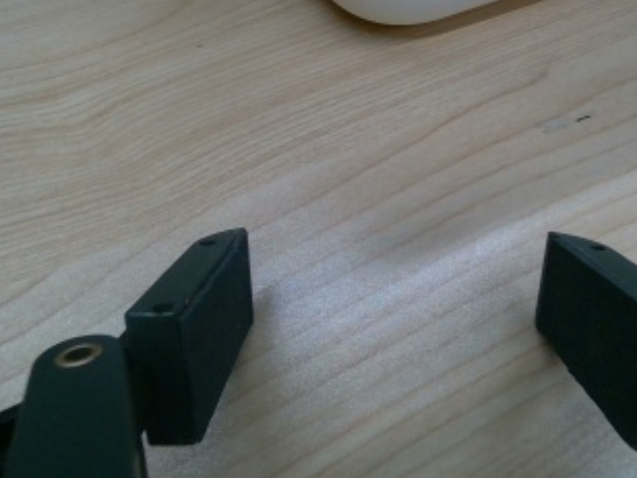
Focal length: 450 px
Input: For the surface at [360, 332] and the surface at [462, 32], whose distance to the camera is larger?
Output: surface at [462, 32]
Input: How distant is the surface at [584, 247] from the wooden table at [224, 112]? Use centimeters. Just the number.
Output: 10.8
Input: How far away from the viewer does the wooden table at [224, 112] sit? Use centimeters. Just the number.
Output: 14.2
Input: Say which is nearer to the lens: the surface at [135, 400] or the surface at [209, 135].
Output: surface at [135, 400]
Input: Estimate the camera's range to the surface at [524, 327]. Use centimeters. Just the number.
Output: 10.3
Input: Where along the depth axis is the surface at [584, 247], counting from the camera? Use centimeters. Just the number.
Output: 7.7
Input: How long would a straight line from the surface at [462, 32] to the surface at [135, 400] be? Use centimeters. Just the number.
Output: 15.2
Input: What is the depth value of the surface at [472, 69]? Use centimeters. Just the number.
Output: 14.5
